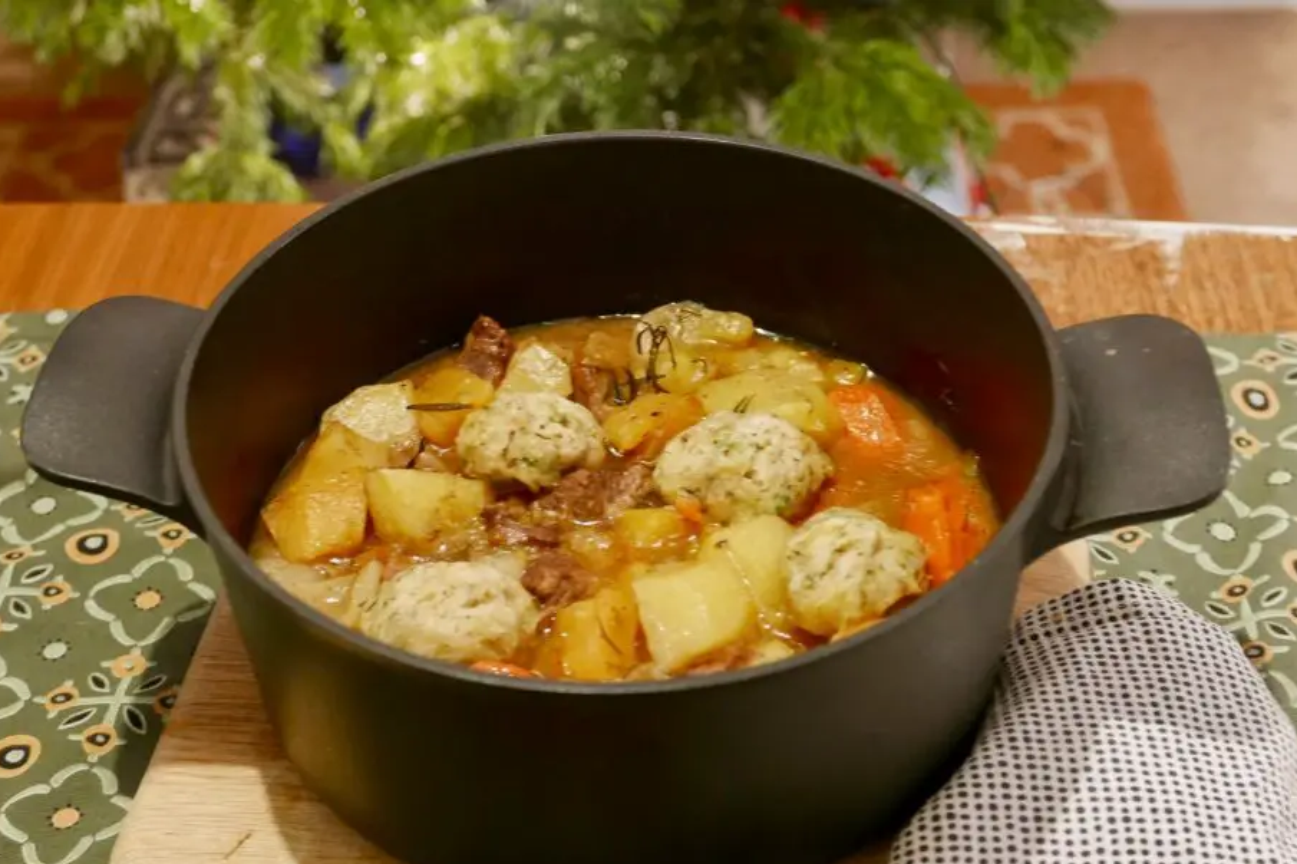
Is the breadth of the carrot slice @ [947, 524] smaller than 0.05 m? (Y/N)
Y
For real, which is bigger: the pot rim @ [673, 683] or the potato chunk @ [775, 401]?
the pot rim
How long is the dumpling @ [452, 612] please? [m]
0.048 m
